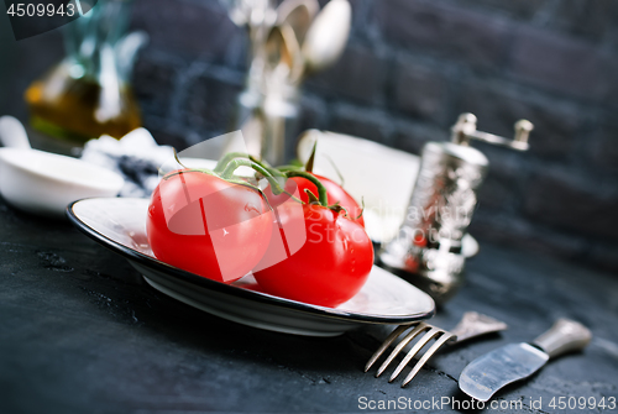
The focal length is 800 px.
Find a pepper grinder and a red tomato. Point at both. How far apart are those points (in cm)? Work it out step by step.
Pepper grinder: at (445, 208), depth: about 55.2 cm
Red tomato: at (208, 225), depth: about 39.9 cm
Difference in the image plane: about 14.5 cm
Depth difference = 55.2 - 39.9 = 15.3 cm
Straight-line distance = sqrt(difference in the image plane^2 + depth difference^2) = sqrt(14.5^2 + 15.3^2) = 21.1 cm
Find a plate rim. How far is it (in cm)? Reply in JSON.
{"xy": [236, 289], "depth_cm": 38.0}
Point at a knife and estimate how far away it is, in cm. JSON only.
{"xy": [520, 359], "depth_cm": 48.4}
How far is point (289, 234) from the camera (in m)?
0.41
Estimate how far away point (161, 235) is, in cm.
40.6
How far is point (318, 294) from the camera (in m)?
0.42
